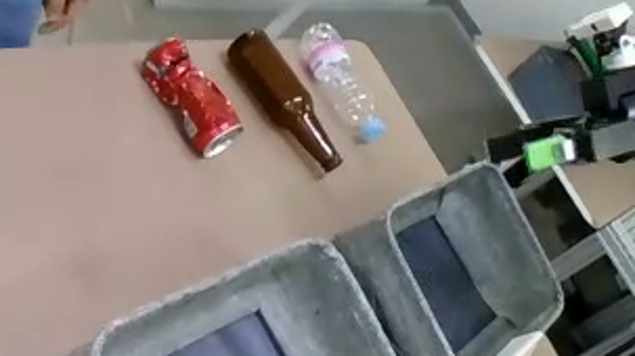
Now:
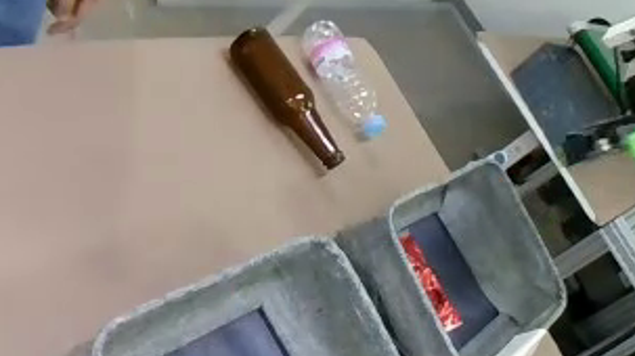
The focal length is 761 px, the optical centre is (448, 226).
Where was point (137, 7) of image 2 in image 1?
[134, 9]
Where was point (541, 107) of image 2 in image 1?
[538, 111]
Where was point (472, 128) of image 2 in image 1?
[469, 131]
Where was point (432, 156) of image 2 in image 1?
[430, 159]
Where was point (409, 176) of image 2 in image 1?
[407, 180]
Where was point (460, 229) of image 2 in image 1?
[457, 232]
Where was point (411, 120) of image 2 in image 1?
[409, 123]
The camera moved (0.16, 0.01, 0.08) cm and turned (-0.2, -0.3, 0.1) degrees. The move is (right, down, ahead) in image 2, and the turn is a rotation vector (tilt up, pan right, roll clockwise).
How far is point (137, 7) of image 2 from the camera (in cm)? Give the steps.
Match in image 1: (134, 9)
Lens distortion: too large to triangulate
Estimated depth ≈ 220.6 cm
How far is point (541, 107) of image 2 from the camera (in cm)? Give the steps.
Match in image 1: (538, 111)
Lens distortion: small
Corrected for the turn = (538, 111) rotated by (0.2, 0.3, -0.1) degrees = (542, 108)
Shift in x = 542 − 541 = 1 px, too small to triangulate
Estimated depth ≈ 186.9 cm
